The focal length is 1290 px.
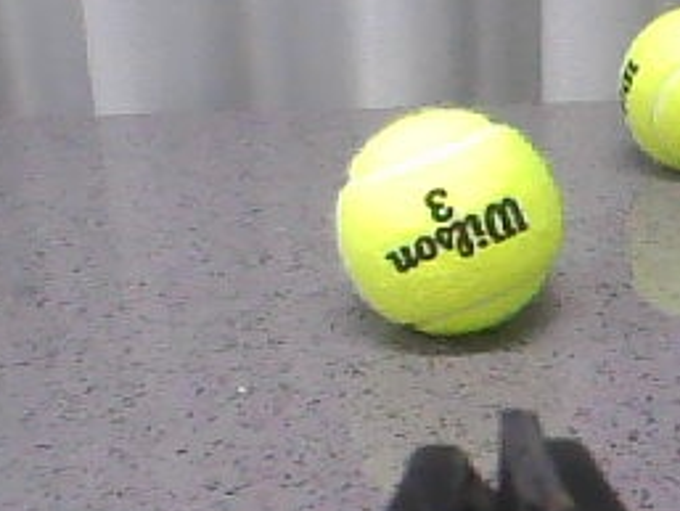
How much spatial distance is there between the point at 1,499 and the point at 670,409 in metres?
0.17

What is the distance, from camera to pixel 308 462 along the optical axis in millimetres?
332

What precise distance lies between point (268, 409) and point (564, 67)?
34.9 centimetres

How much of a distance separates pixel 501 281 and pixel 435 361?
1.22 inches

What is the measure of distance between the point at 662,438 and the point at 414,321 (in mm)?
86

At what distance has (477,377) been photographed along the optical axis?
1.207 ft

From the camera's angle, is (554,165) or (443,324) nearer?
(443,324)

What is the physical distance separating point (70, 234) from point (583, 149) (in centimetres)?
22.4

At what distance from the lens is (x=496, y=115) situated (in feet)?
2.12

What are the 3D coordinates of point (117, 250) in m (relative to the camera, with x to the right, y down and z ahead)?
(-0.081, -0.002, 0.493)

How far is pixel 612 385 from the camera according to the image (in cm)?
35.8

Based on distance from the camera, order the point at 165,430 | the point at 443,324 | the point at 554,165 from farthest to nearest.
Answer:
the point at 554,165, the point at 443,324, the point at 165,430

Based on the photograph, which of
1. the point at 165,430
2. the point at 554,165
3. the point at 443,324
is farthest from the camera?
the point at 554,165

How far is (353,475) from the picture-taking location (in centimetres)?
32.4

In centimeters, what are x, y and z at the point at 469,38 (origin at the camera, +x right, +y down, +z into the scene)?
(6.8, -11.4, 67.5)

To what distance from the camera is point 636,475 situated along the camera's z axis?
0.31 meters

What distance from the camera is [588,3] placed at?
0.64 metres

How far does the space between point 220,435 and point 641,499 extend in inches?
4.45

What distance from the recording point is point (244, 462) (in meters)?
0.34

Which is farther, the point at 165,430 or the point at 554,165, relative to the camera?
the point at 554,165

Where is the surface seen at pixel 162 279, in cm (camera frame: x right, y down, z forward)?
(-6.1, 0.8, 46.0)

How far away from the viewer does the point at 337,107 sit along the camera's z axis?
2.226 ft
